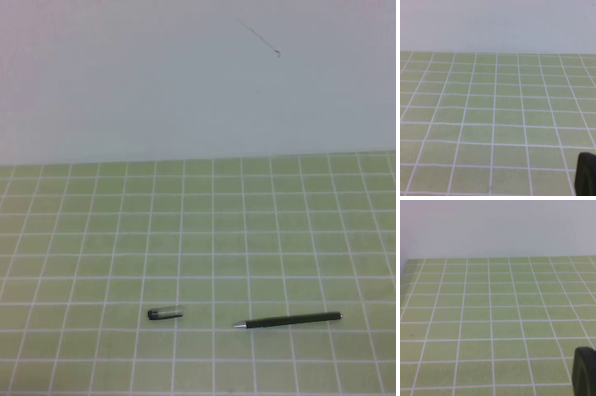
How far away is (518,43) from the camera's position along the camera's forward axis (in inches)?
23.84

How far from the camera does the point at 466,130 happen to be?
0.37m

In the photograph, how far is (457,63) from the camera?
55.6 cm

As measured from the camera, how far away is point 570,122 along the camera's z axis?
0.41 metres

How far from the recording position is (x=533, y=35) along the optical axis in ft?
1.95

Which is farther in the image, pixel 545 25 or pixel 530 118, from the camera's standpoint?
pixel 545 25

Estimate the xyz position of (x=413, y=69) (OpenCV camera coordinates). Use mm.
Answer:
(-180, -61, 530)

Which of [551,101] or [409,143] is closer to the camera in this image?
[409,143]

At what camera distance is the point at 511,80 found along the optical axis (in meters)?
0.51

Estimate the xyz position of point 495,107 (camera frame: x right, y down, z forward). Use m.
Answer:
(-0.004, 0.016, 0.432)

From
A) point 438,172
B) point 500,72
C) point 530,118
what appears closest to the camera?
point 438,172

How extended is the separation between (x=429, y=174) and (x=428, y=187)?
17 millimetres

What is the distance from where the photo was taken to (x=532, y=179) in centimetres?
31.1

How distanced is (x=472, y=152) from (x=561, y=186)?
122 millimetres

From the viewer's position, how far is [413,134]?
0.36 meters

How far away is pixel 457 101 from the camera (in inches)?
17.36

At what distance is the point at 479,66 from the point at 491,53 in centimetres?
7.3

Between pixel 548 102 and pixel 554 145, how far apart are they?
106mm

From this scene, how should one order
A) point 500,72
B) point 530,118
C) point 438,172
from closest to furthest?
point 438,172 → point 530,118 → point 500,72

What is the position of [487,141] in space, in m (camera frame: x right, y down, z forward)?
(-0.014, 0.063, 0.356)

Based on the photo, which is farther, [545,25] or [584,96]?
[545,25]

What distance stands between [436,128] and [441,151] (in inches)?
1.95

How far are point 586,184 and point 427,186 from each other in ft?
0.77
